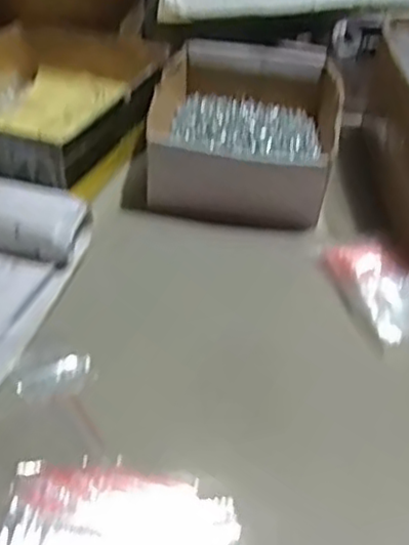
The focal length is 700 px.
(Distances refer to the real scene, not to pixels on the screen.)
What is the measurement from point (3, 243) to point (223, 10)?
0.41 meters

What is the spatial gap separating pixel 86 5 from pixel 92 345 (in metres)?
0.43

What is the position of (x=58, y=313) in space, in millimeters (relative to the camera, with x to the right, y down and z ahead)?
(-100, 29, 490)

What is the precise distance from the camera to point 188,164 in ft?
1.91

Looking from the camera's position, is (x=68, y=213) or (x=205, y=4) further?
(x=205, y=4)

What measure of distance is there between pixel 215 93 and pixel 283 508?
495mm

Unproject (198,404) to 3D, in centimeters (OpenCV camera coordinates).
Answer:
(-0.4, 8.3, 43.7)

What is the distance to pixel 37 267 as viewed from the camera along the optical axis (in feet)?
1.69

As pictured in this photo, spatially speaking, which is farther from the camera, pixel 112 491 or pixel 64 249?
pixel 64 249

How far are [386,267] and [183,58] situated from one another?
0.35 meters

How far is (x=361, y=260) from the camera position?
536mm

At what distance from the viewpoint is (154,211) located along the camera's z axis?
615 mm

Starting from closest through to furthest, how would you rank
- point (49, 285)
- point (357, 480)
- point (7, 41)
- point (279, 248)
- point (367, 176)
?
point (357, 480) < point (49, 285) < point (279, 248) < point (367, 176) < point (7, 41)

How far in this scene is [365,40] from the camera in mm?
752

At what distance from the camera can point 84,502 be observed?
0.36 m

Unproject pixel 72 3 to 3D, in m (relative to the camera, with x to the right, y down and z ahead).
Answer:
(-0.136, -0.278, 0.747)

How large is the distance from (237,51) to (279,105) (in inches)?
2.81

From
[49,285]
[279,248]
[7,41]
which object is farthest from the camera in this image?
[7,41]

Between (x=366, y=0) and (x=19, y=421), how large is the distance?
1.920 ft

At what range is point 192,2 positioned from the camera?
781mm

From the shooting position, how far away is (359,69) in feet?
2.50

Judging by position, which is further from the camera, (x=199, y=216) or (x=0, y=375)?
(x=199, y=216)

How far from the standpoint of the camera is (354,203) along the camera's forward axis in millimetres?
633
